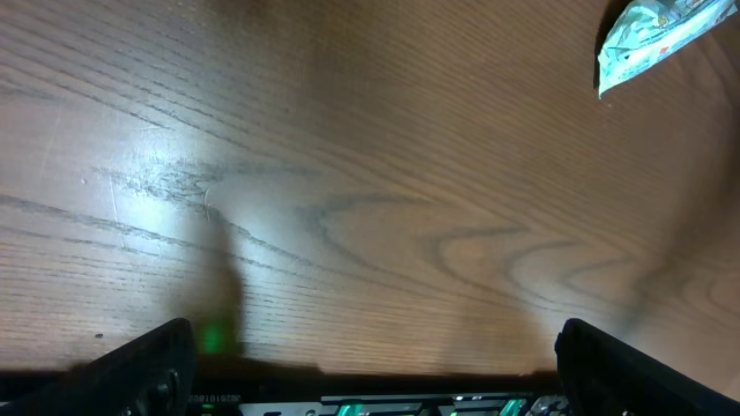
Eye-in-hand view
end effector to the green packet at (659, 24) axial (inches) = 10.0
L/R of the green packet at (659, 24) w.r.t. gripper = right
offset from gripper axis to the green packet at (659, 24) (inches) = right 8.8, then up 2.9
